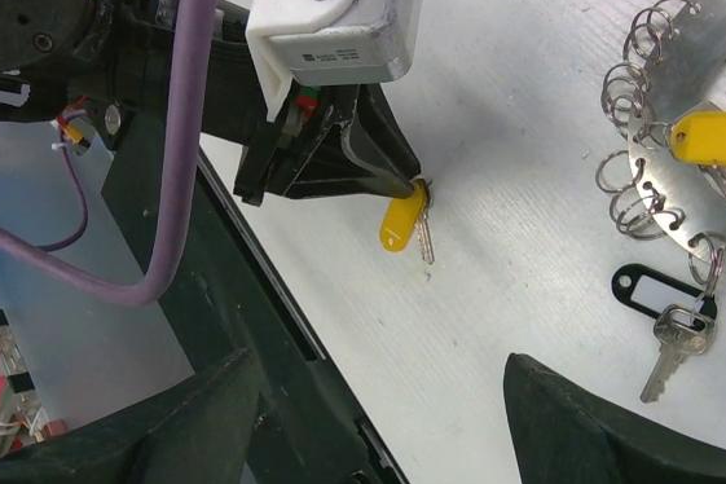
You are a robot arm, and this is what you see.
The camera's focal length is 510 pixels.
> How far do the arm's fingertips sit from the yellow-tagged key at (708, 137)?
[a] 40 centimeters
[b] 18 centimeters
[b] 18 centimeters
